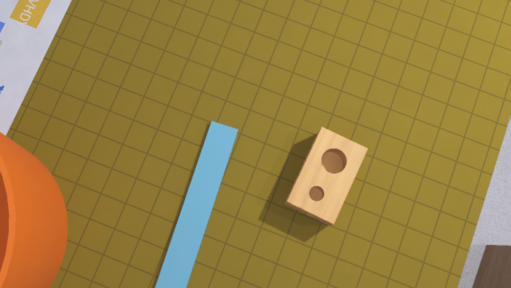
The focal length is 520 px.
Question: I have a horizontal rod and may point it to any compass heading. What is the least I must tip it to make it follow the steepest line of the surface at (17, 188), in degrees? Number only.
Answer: 87

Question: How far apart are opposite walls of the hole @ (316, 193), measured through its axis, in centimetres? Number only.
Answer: 1.2

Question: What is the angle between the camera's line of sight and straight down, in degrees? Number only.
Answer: 10

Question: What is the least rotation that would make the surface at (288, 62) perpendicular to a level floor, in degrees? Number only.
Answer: 90

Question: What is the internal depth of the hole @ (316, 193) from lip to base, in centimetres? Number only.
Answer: 1.5

